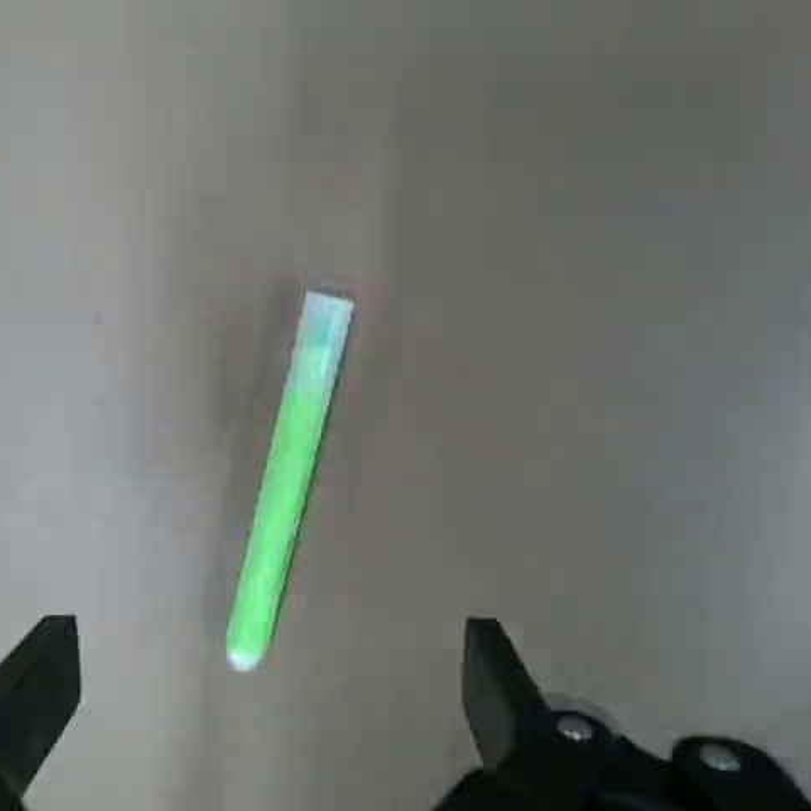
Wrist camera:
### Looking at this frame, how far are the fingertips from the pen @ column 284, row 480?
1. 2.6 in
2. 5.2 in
1. 2.6 in

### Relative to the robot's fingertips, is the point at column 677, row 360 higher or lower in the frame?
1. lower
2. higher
2. higher

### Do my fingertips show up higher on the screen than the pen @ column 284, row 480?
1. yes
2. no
2. no

